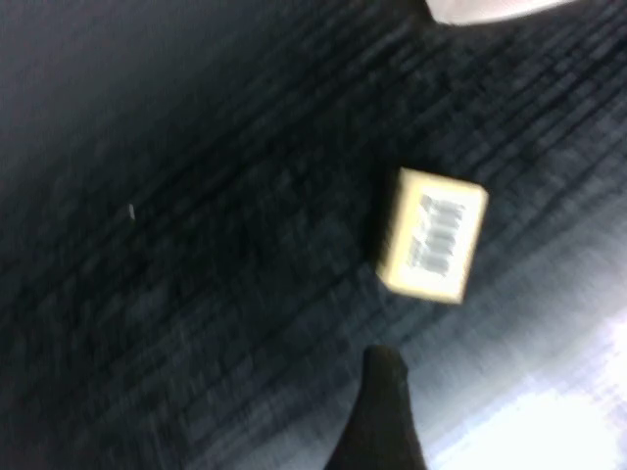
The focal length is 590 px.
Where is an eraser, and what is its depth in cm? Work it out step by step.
Location: (434, 224)
Edges: (416, 296), (445, 177)
Span in pixels = √((445 − 416)² + (296 − 177)²) = 122 px
Actual span ≈ 3.6 cm
Distance = focal length × actual span ÷ span in pixels = 590 × 3.6 ÷ 122 = 17.4 cm
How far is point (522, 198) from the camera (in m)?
0.181
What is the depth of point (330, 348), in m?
0.188
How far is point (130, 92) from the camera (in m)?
0.175
